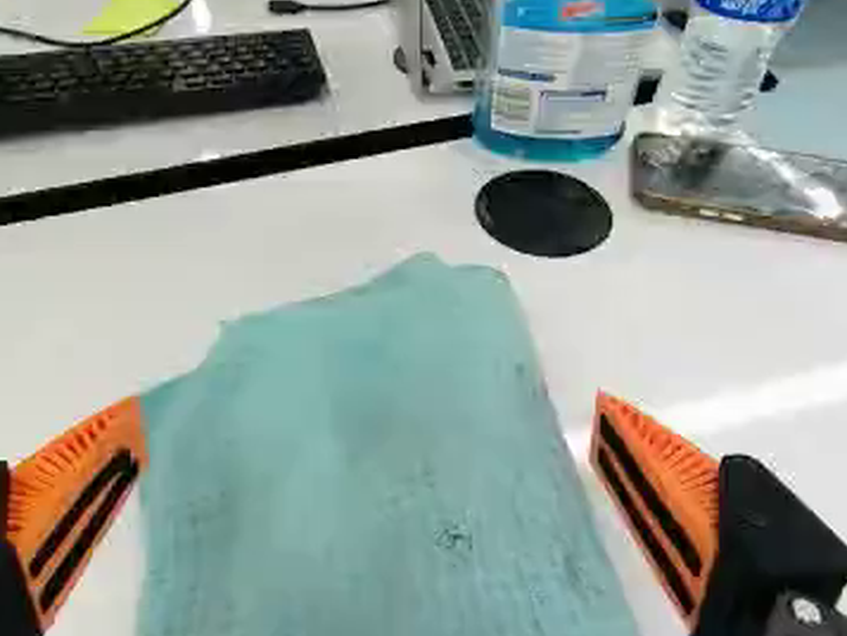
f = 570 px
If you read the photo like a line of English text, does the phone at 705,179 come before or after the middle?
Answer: After
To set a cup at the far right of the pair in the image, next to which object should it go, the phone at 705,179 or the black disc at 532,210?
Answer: The phone
